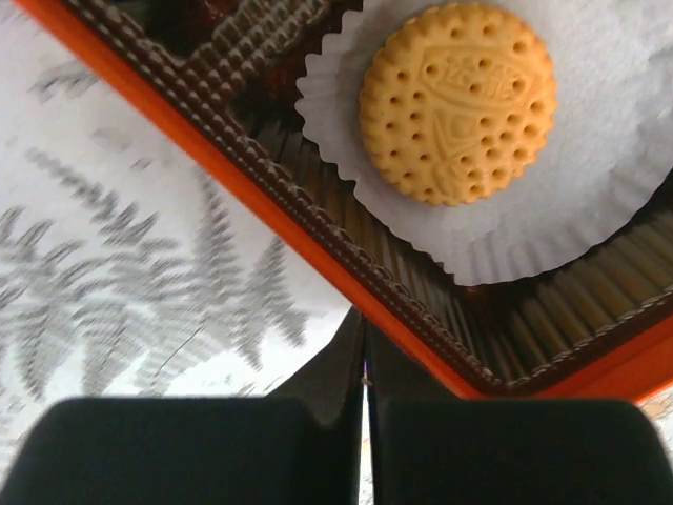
1. Which is nearer to the camera, would you say: the spot at [276, 444] or the spot at [162, 311]?
spot at [276, 444]
2. Which is nearer to the camera, would you say: the spot at [273, 302] or the spot at [25, 136]?
spot at [25, 136]
3. How far is the spot at [663, 58] from where the picture was taken, in metres? A rough figure will do. Number only.
0.11
4. what is distance of the spot at [33, 96] to the camera
Report lengths in metres. A rough figure will do. Number only.
0.12
5. Tell me the distance from the viewpoint to the spot at [257, 40]. Report lengths in metres. A rough figure will do. Number only.
0.11
